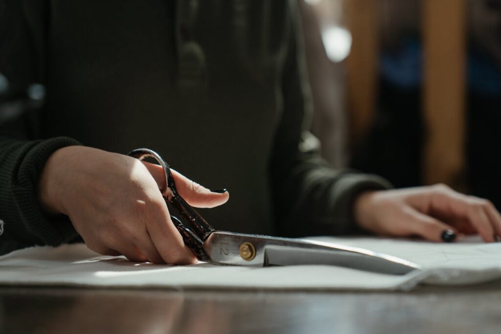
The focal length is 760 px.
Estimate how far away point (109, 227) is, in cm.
69.5
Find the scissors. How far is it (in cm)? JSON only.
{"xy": [264, 245], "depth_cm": 69.3}
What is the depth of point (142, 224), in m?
0.68
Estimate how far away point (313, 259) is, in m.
0.68
